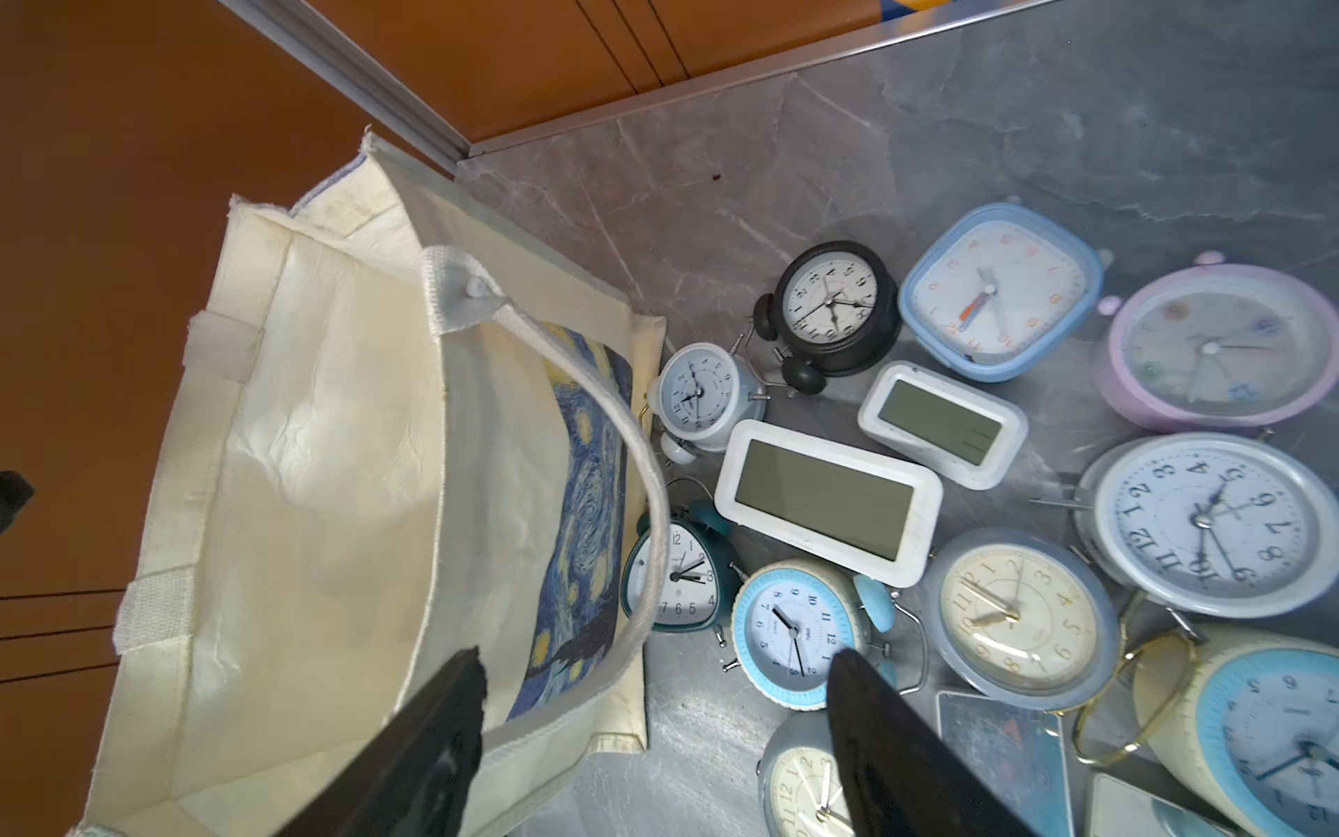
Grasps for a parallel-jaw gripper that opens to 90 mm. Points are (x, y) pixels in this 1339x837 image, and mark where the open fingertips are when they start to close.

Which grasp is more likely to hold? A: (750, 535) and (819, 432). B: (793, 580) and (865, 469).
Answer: A

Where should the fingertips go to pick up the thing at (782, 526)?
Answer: [[811, 561], [882, 448]]

